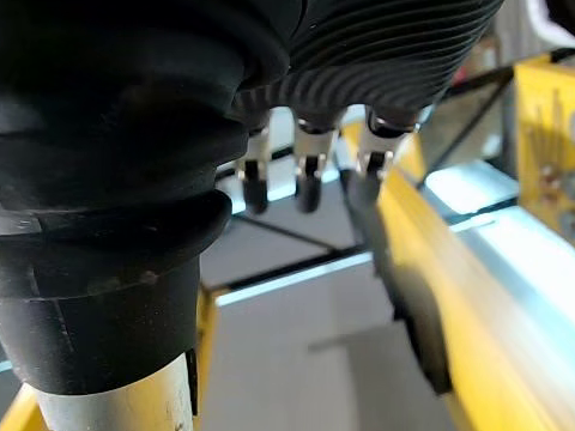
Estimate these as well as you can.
Prompt: am i right that the spot at (x=186, y=285) is further from camera than the spot at (x=454, y=56)
(yes/no)
Response: No.

Prompt: Depth ordering question: the spot at (x=548, y=89) in front of the spot at (x=280, y=72) relative to the camera? (yes/no)
Response: No.

Prompt: Distance of the spot at (x=30, y=229) from the lens in centimetres? Leave out the unit.
Response: 5.5

Prompt: does the spot at (x=158, y=254) exceed 11 centimeters in distance from the camera
(yes/no)
Response: No.

Prompt: I'm checking: the spot at (x=561, y=144) further than 60 centimeters from the camera? (yes/no)
Response: Yes.

